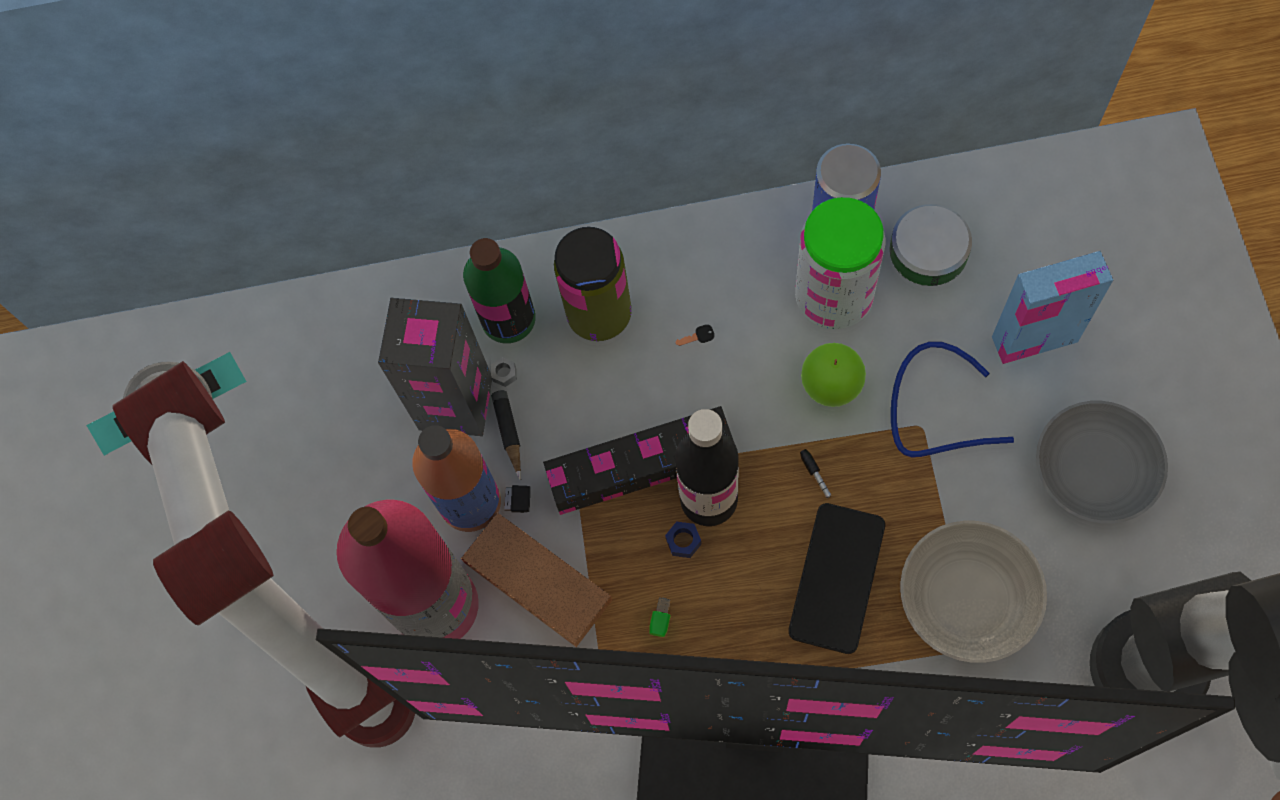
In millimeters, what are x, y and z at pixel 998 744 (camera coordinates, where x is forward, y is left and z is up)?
(1195, -288, -277)

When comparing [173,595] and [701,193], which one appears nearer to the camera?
[173,595]

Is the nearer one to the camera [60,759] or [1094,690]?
[1094,690]

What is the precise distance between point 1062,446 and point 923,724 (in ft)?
1.64

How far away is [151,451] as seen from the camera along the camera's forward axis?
3.756ft

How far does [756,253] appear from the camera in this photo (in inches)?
64.35

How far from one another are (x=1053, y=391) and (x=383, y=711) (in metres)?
0.76

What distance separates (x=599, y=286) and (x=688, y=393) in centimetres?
17.3

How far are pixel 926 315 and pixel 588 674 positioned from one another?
71.1 centimetres

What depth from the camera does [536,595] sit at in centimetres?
149.5

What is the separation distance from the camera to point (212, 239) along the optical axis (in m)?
1.87

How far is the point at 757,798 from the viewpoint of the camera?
142.5 centimetres

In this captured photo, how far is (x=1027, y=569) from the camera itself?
4.829 feet

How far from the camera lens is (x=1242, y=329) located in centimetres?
157.1

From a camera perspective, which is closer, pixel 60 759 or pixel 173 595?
pixel 173 595

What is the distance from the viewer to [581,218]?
2.00m

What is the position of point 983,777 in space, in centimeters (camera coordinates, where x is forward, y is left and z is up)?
(142.9, -33.0, -36.3)
